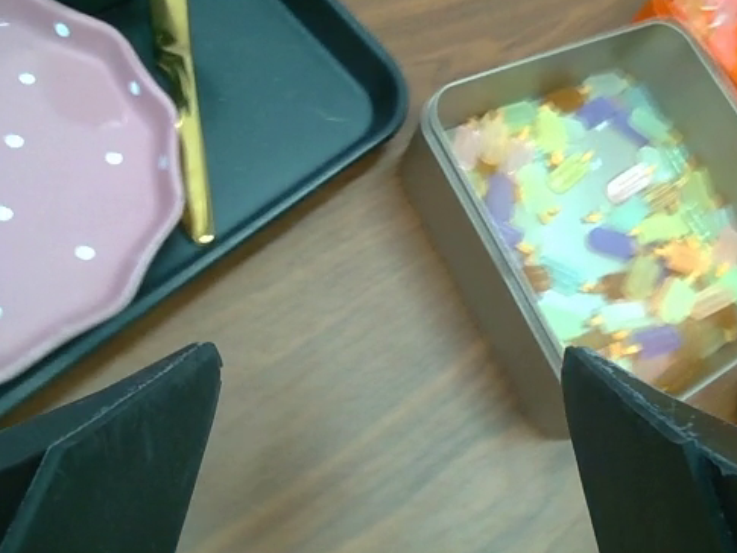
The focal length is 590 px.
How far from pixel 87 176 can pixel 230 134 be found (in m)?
0.07

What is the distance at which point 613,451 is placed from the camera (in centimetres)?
10.9

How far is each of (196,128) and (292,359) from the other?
127 mm

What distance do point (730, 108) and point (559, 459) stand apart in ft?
0.75

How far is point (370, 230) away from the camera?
314 millimetres

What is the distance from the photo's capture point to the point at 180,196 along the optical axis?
0.905 ft

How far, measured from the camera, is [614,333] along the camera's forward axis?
0.31m

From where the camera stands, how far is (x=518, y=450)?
0.29 m

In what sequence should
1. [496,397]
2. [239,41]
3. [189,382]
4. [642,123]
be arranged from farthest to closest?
[642,123]
[239,41]
[496,397]
[189,382]

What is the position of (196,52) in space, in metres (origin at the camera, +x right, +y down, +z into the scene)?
(-0.093, -0.122, 0.327)

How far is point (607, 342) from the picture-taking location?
0.31 metres

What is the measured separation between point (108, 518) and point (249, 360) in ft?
0.60

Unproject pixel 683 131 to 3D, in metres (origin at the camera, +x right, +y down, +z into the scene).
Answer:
(0.202, -0.093, 0.361)

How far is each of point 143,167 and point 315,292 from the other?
0.10 m

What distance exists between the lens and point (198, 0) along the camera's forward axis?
1.108ft

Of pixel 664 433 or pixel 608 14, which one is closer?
pixel 664 433

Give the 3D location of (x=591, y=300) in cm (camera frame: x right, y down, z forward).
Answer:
(12.3, 1.3, 31.6)

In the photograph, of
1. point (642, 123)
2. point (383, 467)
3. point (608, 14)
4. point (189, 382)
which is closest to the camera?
point (189, 382)

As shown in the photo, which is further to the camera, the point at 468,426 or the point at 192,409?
the point at 468,426

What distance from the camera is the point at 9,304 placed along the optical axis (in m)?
0.26

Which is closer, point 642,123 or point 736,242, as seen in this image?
point 736,242

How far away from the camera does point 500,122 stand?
1.116 feet

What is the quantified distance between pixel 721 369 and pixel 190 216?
262mm
